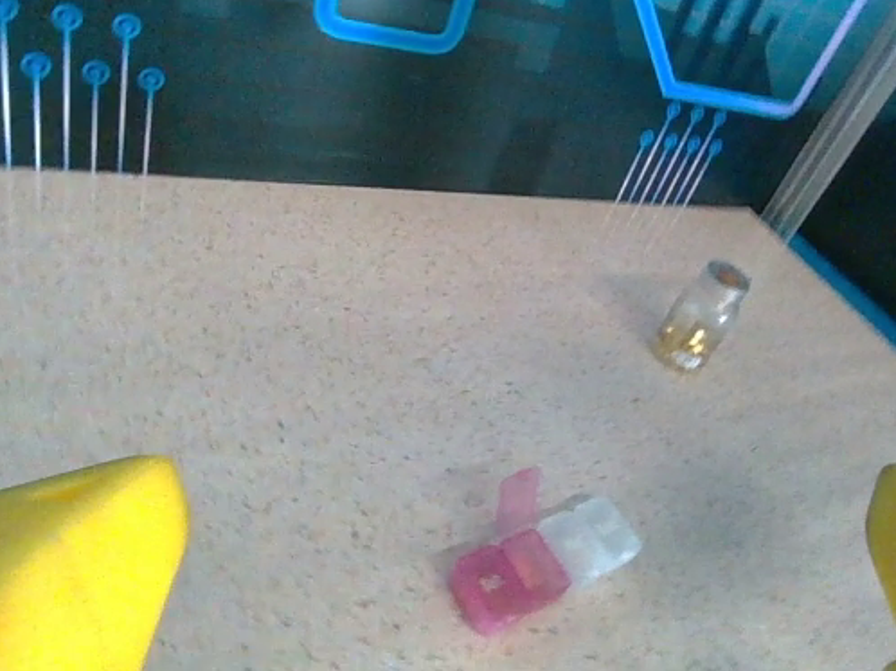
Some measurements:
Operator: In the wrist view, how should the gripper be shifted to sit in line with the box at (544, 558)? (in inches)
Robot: 0.5 in to the right / 10.3 in down
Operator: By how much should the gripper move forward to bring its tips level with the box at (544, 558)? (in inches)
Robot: 7.8 in
